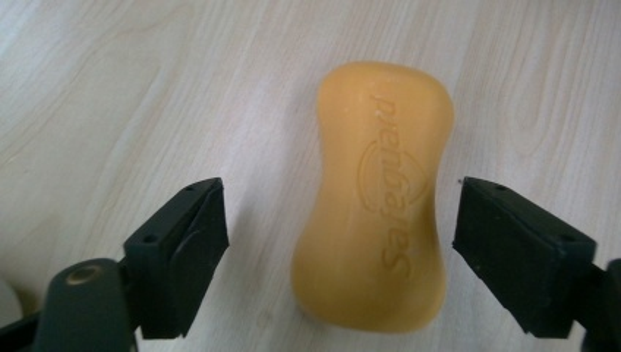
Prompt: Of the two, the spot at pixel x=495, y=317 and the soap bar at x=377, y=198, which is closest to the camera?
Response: the soap bar at x=377, y=198

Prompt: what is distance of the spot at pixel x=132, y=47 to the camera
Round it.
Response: 14 centimeters

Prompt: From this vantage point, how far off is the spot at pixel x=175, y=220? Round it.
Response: 7 centimeters

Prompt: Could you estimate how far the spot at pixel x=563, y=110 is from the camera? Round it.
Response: 15 centimeters

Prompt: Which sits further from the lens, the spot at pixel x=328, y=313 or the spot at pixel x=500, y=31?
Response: the spot at pixel x=500, y=31

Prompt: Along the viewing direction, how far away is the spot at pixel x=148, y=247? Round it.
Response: 6 centimeters

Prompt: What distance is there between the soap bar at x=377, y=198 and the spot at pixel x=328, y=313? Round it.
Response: 4 centimeters

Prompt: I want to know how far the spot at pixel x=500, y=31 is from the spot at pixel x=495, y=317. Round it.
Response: 13 centimeters

